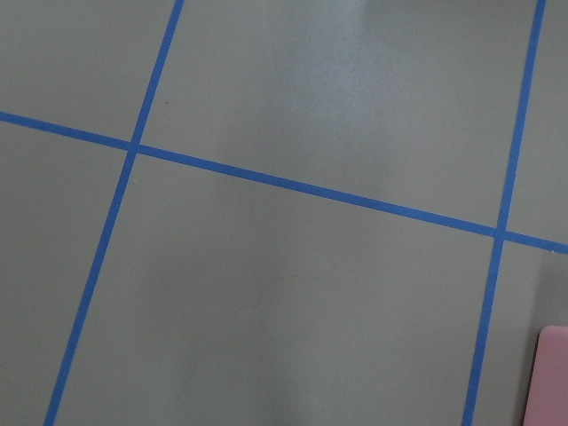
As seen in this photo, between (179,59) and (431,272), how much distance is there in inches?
13.88

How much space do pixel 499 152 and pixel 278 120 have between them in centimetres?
24.0

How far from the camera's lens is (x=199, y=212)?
42.9 centimetres

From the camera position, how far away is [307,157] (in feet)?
1.434

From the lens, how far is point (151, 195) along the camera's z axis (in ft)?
1.413

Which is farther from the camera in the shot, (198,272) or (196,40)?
(196,40)

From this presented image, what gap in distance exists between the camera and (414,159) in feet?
1.436

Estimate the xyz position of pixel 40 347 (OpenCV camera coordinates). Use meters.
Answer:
(-0.246, 0.137, 0.411)

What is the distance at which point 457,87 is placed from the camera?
1.470ft

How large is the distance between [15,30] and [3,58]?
0.111 ft

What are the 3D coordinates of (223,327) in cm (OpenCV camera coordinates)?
(-6.2, 11.8, 41.5)

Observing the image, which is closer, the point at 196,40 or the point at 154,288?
the point at 154,288

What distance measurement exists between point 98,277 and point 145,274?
48 millimetres

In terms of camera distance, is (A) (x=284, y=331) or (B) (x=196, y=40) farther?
(B) (x=196, y=40)

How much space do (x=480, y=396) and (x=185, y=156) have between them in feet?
1.273

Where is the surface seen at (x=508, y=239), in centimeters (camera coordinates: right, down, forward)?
(23.4, 2.9, 42.8)

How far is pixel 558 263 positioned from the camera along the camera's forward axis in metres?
0.425

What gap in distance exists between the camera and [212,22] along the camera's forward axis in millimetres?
452

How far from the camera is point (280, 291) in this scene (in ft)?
1.378

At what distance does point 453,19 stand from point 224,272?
37.6 centimetres

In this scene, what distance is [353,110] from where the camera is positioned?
44.4 centimetres
